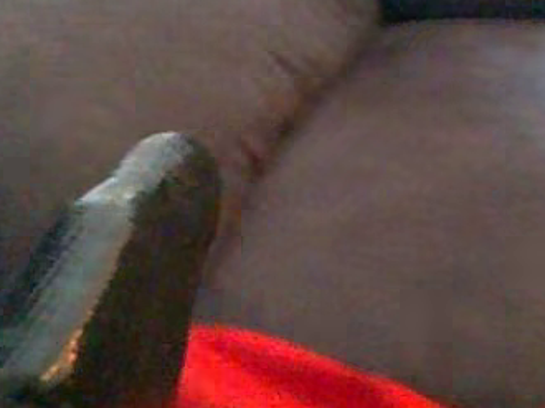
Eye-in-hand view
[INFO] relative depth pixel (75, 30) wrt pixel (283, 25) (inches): -5.2
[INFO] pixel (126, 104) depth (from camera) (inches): 13.4
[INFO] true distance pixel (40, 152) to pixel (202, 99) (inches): 4.1
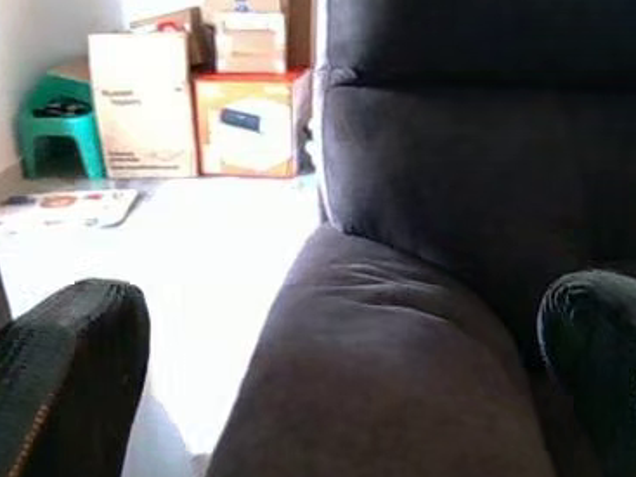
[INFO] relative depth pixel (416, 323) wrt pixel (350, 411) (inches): 6.0
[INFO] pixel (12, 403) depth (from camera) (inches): 2.5
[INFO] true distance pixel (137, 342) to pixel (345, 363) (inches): 18.9
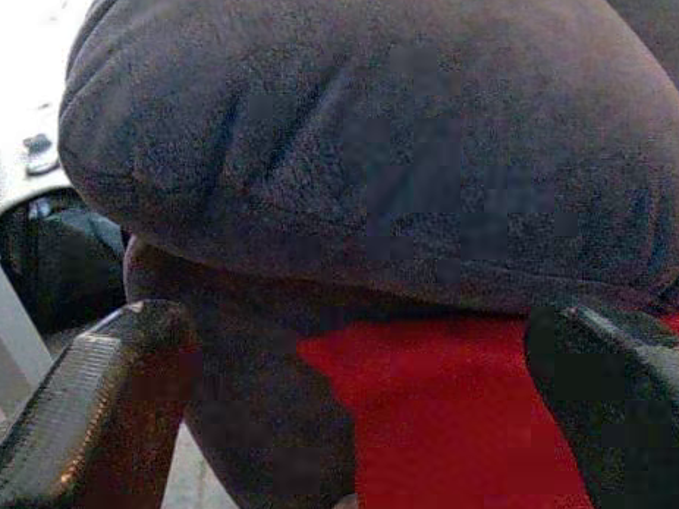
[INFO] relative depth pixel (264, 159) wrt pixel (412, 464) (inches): -2.6
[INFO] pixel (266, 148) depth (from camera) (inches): 6.8
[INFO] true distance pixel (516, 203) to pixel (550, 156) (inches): 0.6
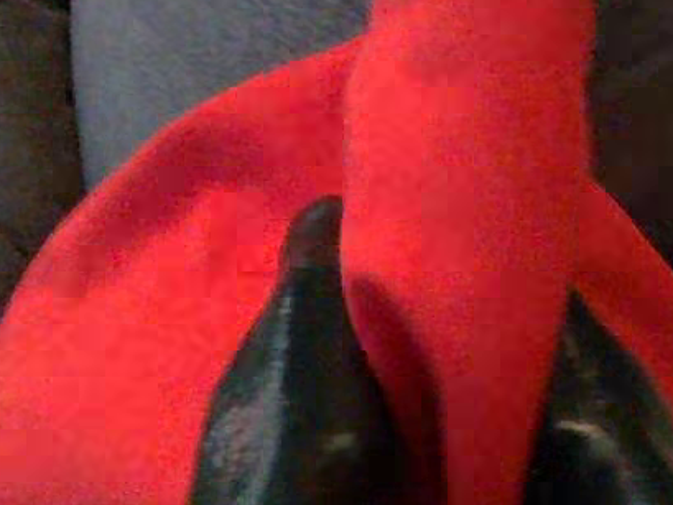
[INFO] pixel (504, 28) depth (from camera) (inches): 2.3
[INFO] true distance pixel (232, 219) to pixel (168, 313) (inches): 0.8
